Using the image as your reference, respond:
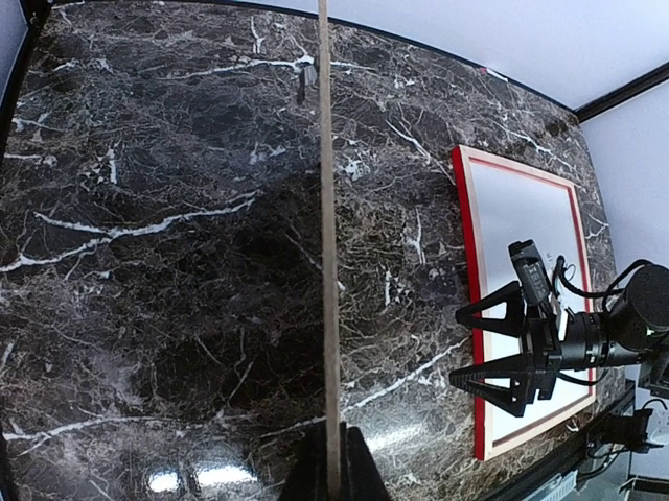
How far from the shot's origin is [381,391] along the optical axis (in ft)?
1.209

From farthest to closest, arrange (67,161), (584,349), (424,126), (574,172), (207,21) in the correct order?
(574,172) > (424,126) > (207,21) > (67,161) > (584,349)

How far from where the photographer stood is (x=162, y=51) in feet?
1.135

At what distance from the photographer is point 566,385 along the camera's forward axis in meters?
0.490

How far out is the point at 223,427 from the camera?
0.300m

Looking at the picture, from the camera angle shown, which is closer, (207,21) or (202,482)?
(202,482)

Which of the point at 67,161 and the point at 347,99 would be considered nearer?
the point at 67,161

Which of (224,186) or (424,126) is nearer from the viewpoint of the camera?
(224,186)

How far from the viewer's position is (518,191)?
522 mm

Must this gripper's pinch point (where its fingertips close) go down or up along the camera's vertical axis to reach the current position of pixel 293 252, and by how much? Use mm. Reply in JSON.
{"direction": "up", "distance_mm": 54}

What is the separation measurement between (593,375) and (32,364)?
0.832m

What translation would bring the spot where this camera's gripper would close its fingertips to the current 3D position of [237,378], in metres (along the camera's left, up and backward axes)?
(0.085, -0.065, -0.223)

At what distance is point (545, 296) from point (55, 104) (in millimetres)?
521

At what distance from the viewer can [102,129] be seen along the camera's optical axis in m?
0.307

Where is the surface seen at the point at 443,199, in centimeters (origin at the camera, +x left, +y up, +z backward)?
(-15.7, 6.9, -45.7)

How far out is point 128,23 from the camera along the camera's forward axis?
33.4 centimetres

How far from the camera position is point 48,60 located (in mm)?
288

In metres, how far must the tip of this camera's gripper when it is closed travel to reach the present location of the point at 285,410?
0.258

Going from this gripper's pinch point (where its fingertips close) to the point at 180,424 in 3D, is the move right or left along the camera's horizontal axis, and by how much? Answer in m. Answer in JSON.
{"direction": "left", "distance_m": 0.136}

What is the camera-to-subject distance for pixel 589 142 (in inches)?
30.16

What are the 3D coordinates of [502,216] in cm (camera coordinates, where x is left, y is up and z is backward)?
(-26.6, 5.3, -49.5)

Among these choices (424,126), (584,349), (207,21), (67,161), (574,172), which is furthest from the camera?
(574,172)

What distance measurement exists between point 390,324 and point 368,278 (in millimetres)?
57

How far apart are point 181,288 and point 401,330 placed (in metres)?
0.240

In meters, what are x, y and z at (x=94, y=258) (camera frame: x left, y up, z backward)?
(0.213, -0.006, -0.285)

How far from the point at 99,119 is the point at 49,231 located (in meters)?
0.127

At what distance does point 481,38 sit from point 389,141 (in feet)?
1.042
